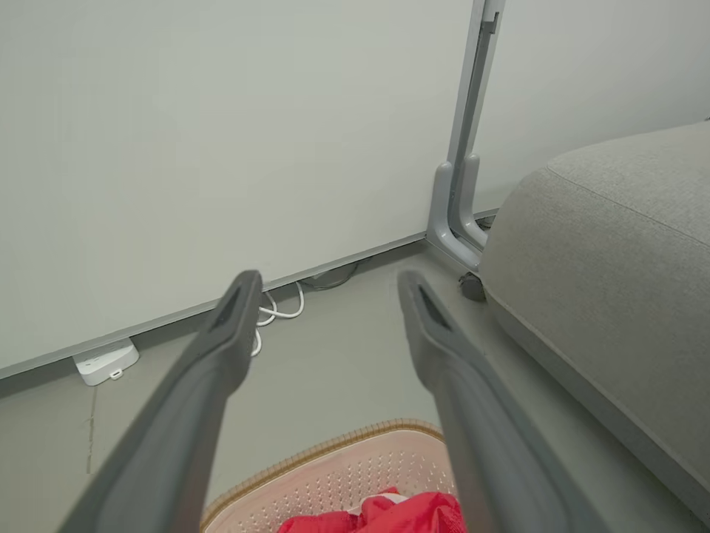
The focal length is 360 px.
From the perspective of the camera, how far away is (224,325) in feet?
0.278

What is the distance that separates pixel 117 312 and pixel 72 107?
0.322m

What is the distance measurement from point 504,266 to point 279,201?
0.380m

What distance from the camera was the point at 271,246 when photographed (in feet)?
2.141

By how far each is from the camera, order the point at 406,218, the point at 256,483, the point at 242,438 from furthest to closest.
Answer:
the point at 406,218
the point at 242,438
the point at 256,483

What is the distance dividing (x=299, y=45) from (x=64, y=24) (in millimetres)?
274

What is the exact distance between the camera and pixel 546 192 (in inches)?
19.71

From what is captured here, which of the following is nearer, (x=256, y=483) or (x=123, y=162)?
(x=256, y=483)

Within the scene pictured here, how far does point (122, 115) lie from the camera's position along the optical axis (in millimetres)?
432

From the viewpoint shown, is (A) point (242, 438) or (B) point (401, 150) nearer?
(A) point (242, 438)

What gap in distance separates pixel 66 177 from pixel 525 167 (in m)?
0.917

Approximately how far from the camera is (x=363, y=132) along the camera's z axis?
61.4 centimetres

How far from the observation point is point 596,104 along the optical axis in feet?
2.909

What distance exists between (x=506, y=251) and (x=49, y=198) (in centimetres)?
64.4

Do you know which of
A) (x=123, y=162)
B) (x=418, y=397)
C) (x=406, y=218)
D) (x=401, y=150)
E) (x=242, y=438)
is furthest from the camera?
(x=406, y=218)

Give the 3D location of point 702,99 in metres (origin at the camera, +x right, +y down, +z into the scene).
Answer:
(1.113, -0.533, 1.131)

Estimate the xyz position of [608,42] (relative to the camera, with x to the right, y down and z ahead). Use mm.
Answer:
(562, -496, 785)

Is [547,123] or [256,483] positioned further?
[547,123]

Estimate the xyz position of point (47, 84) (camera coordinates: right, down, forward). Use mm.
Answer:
(-349, -206, 378)

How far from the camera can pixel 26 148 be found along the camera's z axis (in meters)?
0.401

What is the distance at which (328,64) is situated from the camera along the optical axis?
1.705ft

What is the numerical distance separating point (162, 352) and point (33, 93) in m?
0.459

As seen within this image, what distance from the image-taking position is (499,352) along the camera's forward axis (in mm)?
669
